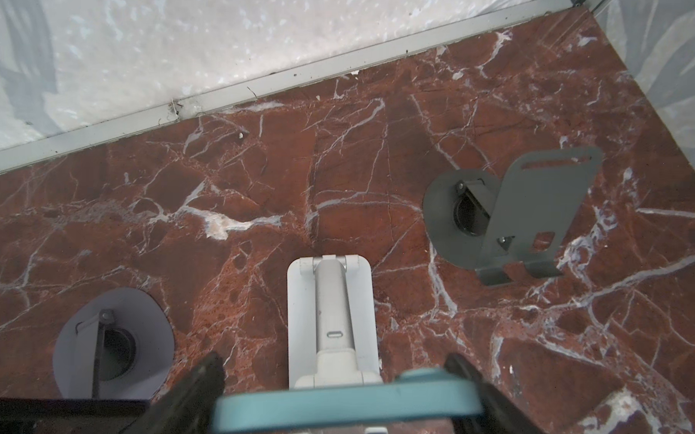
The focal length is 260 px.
Where along the depth axis is the surface at (436, 190), counting from the camera?
=> 9.4 inches.
Quick one: depth of the surface at (616, 405)?
=> 8.4 inches.
What's the distance from my viewpoint to the surface at (384, 250)?
=> 8.7 inches.
How far is the surface at (219, 232) from where the picture was taken?
=> 8.3 inches.
Estimate the true distance between the surface at (55, 276) and the surface at (436, 190).
=> 12.6 inches.
Depth reading at the surface at (93, 293)?
=> 7.5 inches.
Compute the norm of the vector from the surface at (93, 293) to the surface at (384, 250).
=> 9.2 inches.
depth of the surface at (318, 187)
=> 9.0 inches.
